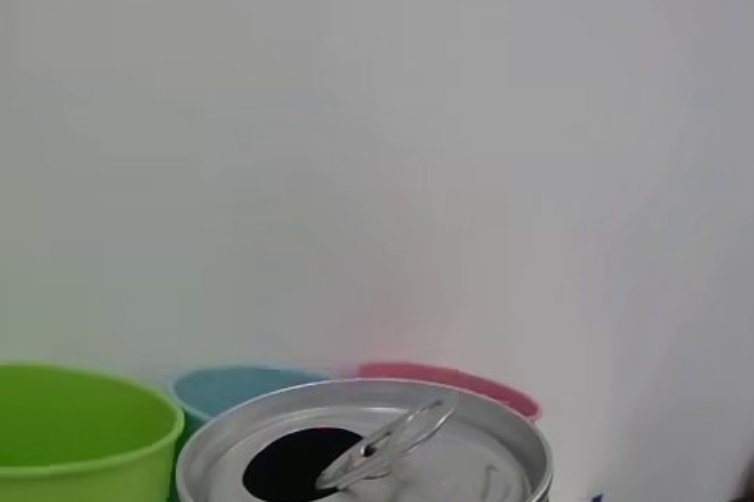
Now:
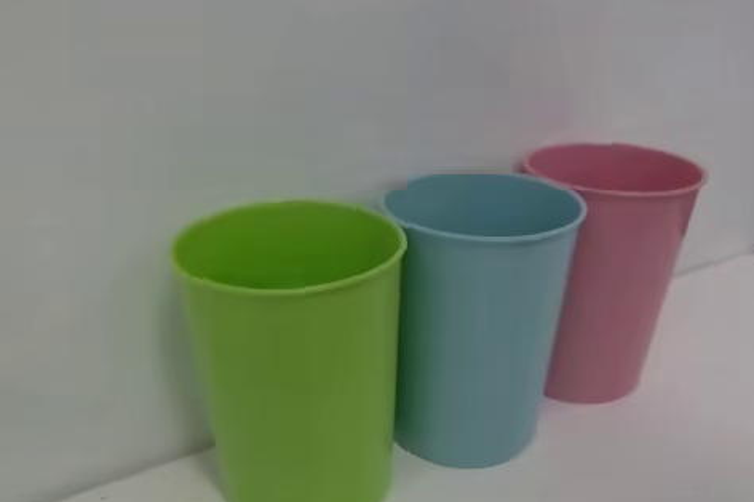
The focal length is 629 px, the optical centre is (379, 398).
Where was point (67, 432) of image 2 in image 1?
out of view
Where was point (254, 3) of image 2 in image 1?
[44, 131]
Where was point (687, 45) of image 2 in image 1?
[522, 293]
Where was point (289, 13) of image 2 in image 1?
[90, 153]
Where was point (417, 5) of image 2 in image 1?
[249, 186]
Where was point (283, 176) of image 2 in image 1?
[50, 333]
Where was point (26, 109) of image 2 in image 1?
out of view
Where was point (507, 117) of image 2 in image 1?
[341, 322]
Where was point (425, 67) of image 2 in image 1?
[252, 251]
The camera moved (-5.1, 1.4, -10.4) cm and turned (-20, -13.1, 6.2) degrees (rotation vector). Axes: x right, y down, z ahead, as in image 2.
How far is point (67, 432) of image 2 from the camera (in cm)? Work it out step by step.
In image 1: out of view, so can't triangulate
Estimated depth ~ 52.5 cm
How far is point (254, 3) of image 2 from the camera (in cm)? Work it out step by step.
In image 1: (44, 131)
Lens distortion: small
With the camera's turn undone = (44, 131) rotated by (20, 13.1, -6.2) degrees = (119, -98)
Shift in x = 119 - 254 = -135 px
Pixels from centre = 119 - 379 = -260 px
Depth = (focal length * move right - pixels from centre * move ahead) / shift = (629 * (-5.1) - (-260) * (-10.4)) / (-135) = (-3207.9 - 2704) / (-135) = -5911.9 / (-135) = 43.8 cm
